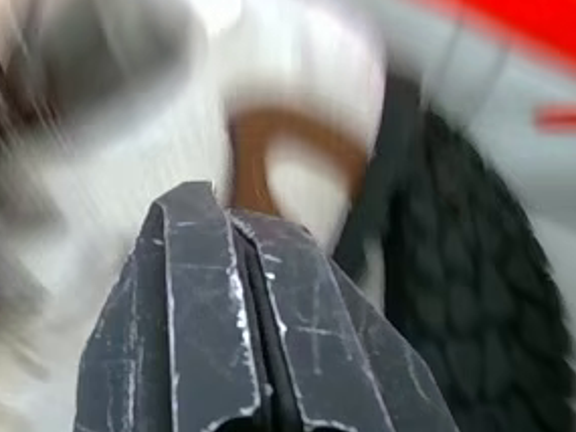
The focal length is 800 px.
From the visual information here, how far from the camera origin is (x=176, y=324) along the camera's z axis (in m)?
0.066

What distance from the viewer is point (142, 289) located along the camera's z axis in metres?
0.071

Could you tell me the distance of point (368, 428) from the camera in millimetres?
62

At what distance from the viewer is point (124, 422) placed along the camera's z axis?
0.203 feet

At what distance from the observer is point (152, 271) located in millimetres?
72

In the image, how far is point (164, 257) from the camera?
0.239 ft

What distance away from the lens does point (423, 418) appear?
67 millimetres

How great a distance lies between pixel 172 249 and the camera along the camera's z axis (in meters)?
0.073

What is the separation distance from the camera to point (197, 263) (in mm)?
72
